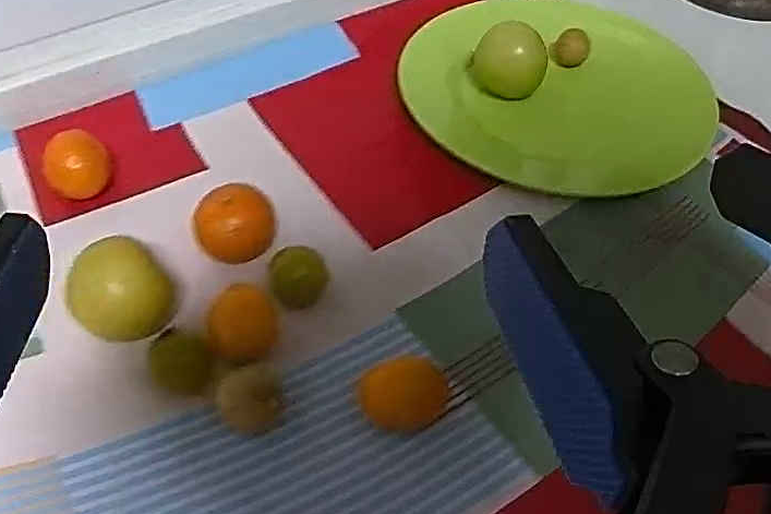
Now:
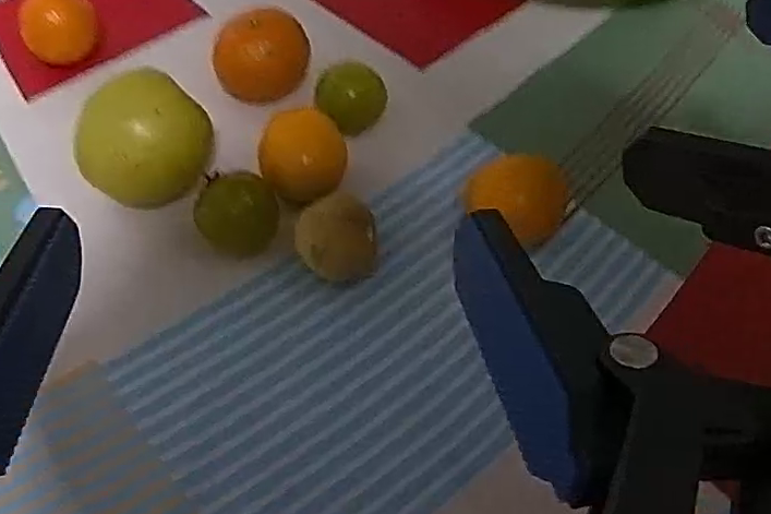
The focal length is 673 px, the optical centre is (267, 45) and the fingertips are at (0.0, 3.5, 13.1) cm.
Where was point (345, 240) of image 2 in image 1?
[250, 408]
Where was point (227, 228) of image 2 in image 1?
[171, 372]
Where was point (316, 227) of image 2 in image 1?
[230, 393]
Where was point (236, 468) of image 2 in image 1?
out of view
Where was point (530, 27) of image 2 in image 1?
[484, 218]
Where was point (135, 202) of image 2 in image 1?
[105, 335]
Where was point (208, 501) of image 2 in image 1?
out of view
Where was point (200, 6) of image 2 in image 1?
[201, 158]
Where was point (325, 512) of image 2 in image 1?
out of view
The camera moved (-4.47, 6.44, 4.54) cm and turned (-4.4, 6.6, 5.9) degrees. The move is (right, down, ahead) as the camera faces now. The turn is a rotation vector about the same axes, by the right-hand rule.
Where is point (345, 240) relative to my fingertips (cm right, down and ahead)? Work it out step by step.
In image 1: (250, 408)
Lens distortion: significant, but it mostly cancels in the depth
With the camera's turn undone = (250, 408) rotated by (4.4, -6.6, -5.9) degrees = (208, 350)
Shift in x = 208 - 345 = -137 px
Pixels from centre = 208 - 267 = -59 px
Depth = (focal length · move right - pixels from centre · move ahead) / shift = (673 · (-4.47) - (-59) · 4.54) / (-137) = (-3008.31 - (-267.86)) / (-137) = -2740.45 / (-137) = 20.0 cm
Right of the camera ≈ 2.4 cm
Down from the camera ≈ 6.0 cm
Offset = (right, down, depth) - fingertips = (2.4, 6.0, 20.0) - (0.0, 3.5, 13.1) = (2.4, 2.5, 6.9) cm
Between the fingers? no
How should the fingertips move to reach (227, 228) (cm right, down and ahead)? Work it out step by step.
In image 1: (171, 372)
Lens distortion: too large to triangulate
Estimated depth ≈ 21.7 cm
Right of the camera ≈ -1.3 cm
Down from the camera ≈ 6.1 cm
Offset = (right, down, depth) - fingertips = (-1.3, 6.1, 21.7) - (0.0, 3.5, 13.1) = (-1.3, 2.6, 8.6) cm
Between the fingers? no
